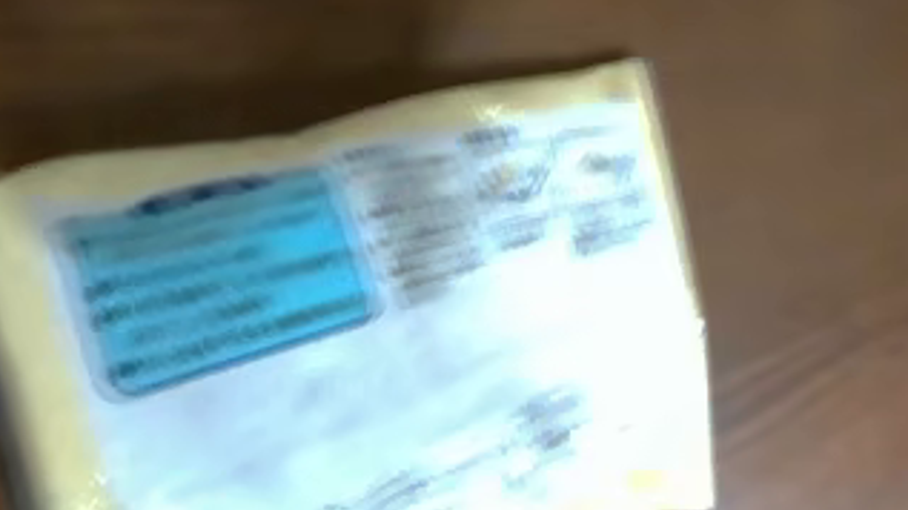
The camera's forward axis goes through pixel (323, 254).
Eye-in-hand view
Operator: Relative to the camera, where is the blue label? Axes are x right, y down, z forward; units are centimeters.
Robot: (-1.9, 0.4, 17.4)
Operator: Give the packet's coordinates in the camera frame, in centimeters, with axes x right, y down, z forward.
Robot: (0.3, 1.5, 18.8)
